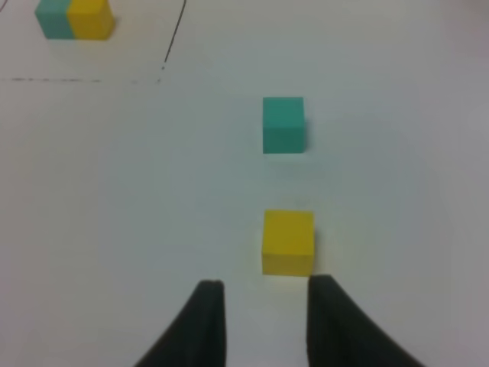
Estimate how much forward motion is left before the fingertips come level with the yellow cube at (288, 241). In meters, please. 0.202 meters from the fingertips.
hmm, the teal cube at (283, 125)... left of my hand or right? Right, as far as I can tell.
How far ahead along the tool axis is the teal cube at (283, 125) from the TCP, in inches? Estimated 11.9 inches.
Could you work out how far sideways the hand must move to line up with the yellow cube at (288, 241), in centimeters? Roughly 3.0 centimeters right.
